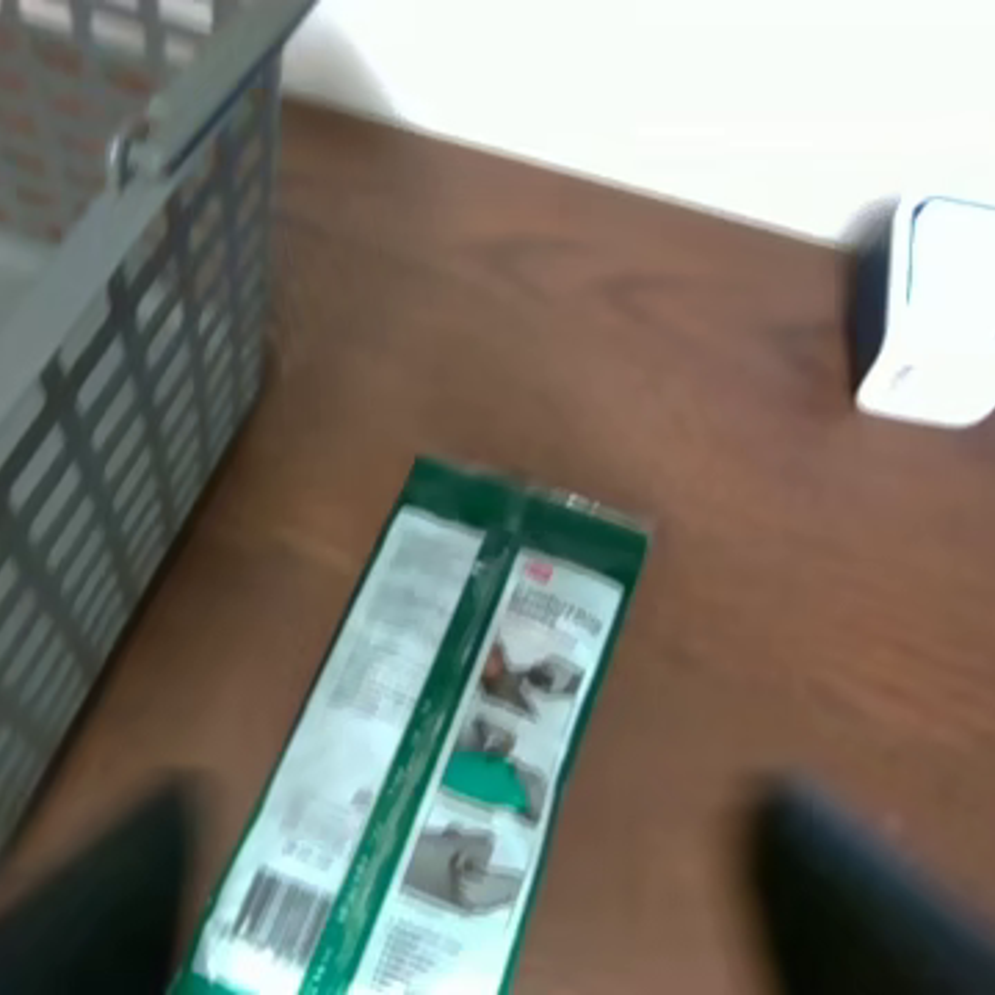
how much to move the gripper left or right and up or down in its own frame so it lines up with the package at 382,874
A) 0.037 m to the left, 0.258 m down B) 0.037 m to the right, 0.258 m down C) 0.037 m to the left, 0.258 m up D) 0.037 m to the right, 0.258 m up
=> A)
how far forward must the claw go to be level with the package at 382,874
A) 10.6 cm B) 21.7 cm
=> B)
